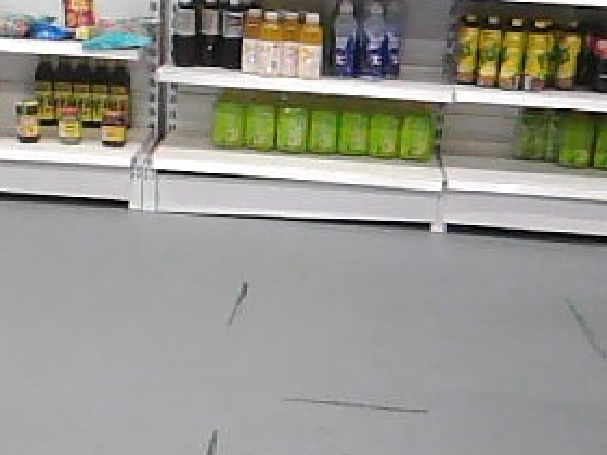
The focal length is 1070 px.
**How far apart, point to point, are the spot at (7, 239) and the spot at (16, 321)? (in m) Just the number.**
0.568

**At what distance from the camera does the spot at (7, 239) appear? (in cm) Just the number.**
298.4

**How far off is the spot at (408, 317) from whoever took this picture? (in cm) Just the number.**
263.7

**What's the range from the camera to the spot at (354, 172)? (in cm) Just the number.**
333.7

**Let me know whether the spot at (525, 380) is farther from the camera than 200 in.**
No

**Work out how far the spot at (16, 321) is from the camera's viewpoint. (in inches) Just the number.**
97.3

